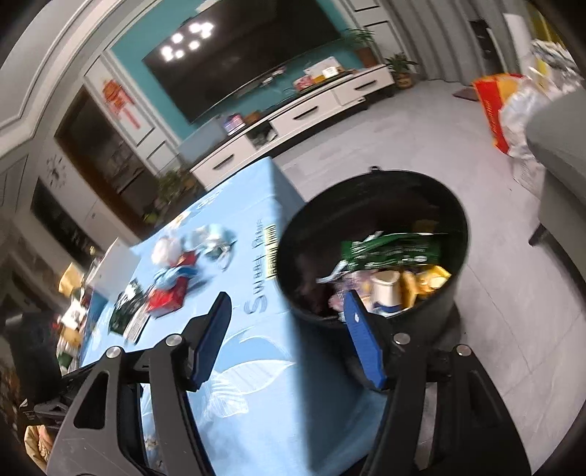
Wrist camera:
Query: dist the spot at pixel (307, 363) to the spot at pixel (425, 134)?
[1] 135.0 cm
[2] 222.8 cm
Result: 1
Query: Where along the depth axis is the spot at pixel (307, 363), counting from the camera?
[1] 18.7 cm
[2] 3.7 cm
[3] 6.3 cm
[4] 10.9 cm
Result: 1
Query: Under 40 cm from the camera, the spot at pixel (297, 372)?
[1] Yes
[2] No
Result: 1
